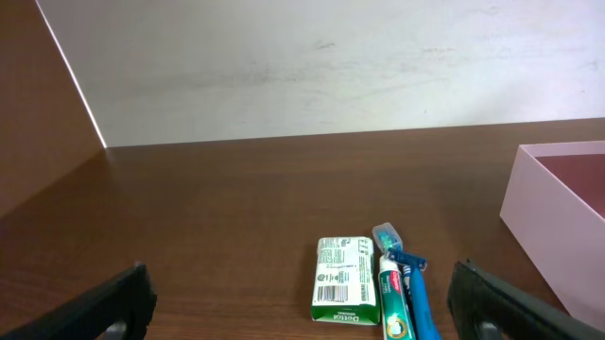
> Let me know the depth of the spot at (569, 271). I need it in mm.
247 millimetres.
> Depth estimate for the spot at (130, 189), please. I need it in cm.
Maybe 51.5 centimetres.
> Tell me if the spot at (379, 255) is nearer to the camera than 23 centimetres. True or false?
false
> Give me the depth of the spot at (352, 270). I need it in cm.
Around 27.5 centimetres.
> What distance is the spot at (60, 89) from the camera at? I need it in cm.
59.5 centimetres from the camera.
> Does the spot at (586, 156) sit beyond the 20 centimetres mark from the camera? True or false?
true
